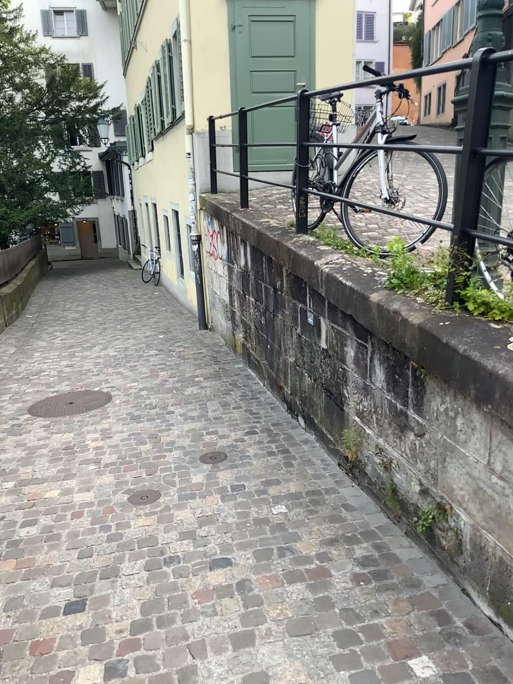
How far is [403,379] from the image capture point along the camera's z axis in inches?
103

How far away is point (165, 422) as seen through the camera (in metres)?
4.48

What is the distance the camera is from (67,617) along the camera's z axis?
231cm

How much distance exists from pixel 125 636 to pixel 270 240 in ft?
9.41

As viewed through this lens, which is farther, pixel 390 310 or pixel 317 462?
pixel 317 462

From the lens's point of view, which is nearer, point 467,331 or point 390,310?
point 467,331

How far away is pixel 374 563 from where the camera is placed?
252cm

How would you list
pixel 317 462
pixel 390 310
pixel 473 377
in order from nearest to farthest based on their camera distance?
pixel 473 377
pixel 390 310
pixel 317 462

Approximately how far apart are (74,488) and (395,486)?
75.4 inches

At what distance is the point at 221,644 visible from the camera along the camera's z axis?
211 cm

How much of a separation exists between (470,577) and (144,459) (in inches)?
88.3

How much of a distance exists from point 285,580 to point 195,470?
1.27 meters

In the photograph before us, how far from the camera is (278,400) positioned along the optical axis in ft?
16.0

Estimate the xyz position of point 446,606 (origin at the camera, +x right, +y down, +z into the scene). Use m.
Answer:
(0.75, 1.07, 2.23)

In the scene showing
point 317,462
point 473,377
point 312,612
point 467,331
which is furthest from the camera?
point 317,462

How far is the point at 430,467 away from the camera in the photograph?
97.0 inches

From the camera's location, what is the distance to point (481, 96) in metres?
2.09

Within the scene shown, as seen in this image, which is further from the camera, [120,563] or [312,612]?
[120,563]

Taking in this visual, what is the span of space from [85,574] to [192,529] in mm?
563

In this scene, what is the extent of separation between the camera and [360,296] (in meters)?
2.77

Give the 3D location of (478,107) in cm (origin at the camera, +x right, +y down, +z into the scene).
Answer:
(83, -85, 211)

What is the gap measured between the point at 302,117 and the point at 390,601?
3.05 m

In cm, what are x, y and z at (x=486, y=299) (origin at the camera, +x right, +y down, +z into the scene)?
(89, -14, 219)
